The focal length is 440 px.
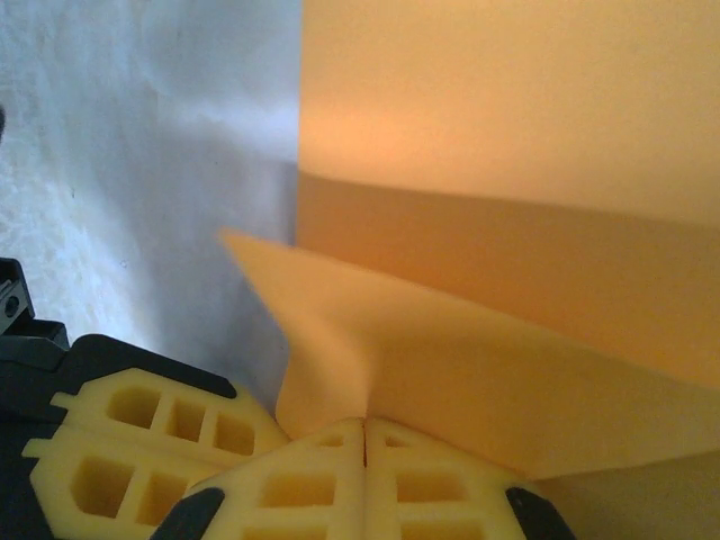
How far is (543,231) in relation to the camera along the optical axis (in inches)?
2.45

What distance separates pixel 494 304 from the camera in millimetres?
68

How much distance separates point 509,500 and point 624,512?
17 mm

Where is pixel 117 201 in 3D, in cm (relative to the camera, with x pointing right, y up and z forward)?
(-9.3, 2.8, 16.9)

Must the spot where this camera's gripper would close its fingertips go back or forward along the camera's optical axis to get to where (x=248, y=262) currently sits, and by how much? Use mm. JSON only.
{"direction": "forward", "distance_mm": 18}

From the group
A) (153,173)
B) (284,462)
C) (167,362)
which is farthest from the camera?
(153,173)

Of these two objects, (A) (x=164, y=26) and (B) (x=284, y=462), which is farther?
(A) (x=164, y=26)

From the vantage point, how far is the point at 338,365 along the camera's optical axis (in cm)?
9.5

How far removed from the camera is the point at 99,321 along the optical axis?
0.215 m

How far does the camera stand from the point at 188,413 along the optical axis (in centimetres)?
10.5

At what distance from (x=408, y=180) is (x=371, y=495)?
0.163 feet

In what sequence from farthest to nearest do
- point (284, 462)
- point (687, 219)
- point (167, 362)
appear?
point (167, 362) > point (284, 462) > point (687, 219)

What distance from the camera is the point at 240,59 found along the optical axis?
101 mm

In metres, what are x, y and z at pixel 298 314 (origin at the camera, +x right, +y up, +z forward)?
(-0.014, -0.009, 0.101)

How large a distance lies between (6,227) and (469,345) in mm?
390

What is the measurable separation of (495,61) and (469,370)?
0.047 m

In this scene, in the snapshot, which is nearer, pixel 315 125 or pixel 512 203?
pixel 512 203

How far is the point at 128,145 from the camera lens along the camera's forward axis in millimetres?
151

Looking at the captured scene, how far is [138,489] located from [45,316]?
10.94 inches

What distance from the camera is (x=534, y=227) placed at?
63mm

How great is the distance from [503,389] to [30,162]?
0.930 feet

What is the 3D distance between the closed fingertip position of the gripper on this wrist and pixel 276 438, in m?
0.028

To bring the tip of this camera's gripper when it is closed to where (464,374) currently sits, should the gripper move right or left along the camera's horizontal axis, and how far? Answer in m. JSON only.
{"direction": "right", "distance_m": 0.017}

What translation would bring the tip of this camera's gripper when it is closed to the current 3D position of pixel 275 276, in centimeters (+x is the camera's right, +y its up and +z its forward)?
(-2.1, 3.5, 1.1)

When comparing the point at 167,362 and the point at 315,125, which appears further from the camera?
the point at 167,362

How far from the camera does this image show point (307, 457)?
0.241 feet

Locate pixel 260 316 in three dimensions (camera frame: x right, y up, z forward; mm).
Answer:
(-26, -11, 116)
